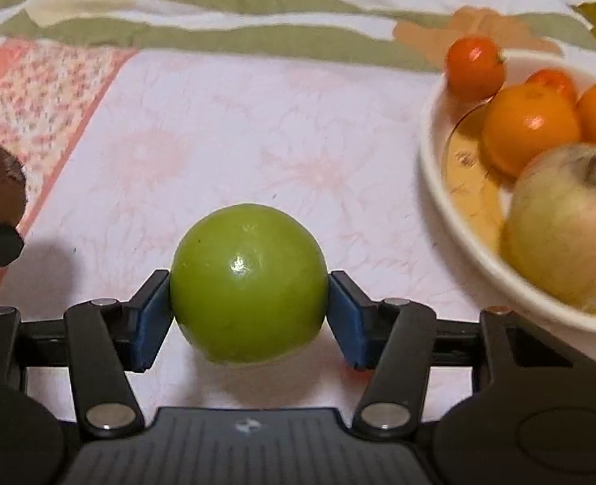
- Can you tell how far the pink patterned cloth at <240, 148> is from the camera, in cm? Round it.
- about 27 cm
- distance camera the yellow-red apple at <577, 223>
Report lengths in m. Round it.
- about 0.17 m
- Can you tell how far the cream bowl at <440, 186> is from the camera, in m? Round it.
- about 0.21 m
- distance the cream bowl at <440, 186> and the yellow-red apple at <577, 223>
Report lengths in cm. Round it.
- about 7 cm
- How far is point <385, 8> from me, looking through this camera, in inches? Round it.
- about 26 in
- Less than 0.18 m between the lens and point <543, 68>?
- no
